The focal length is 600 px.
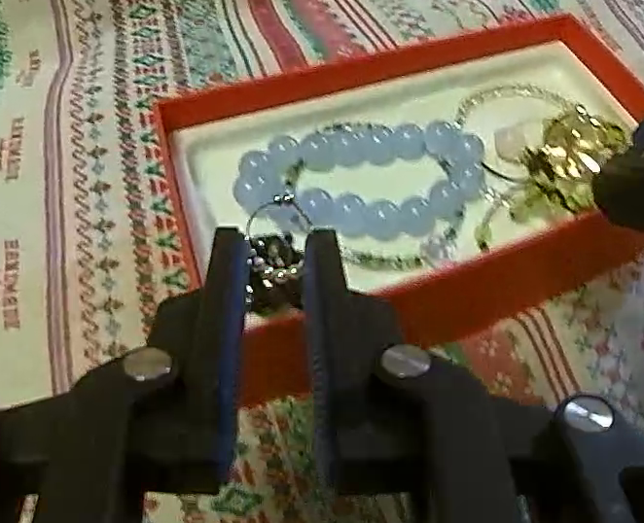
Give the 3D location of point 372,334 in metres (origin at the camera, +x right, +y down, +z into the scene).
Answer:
(0.008, 0.012, 0.097)

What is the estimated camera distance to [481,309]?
7.37 inches

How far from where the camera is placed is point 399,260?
17.8cm

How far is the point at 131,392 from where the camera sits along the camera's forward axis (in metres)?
0.08

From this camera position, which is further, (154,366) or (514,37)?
(514,37)

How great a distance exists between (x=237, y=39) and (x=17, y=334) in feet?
0.60

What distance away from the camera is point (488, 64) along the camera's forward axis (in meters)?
0.22

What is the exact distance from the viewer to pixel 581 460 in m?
0.07

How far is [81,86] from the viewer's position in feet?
0.84

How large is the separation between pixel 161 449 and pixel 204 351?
1.9 cm

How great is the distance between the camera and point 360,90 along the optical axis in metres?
0.21

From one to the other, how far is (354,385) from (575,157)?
0.479ft

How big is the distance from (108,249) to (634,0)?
30.9 centimetres

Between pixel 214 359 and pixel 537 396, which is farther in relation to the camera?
pixel 537 396

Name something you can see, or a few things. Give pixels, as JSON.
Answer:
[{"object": "thin silver hoop earring", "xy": [280, 212]}]

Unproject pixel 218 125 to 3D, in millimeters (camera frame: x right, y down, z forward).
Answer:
(-35, -46, 198)

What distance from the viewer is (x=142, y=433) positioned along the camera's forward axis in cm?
7.7
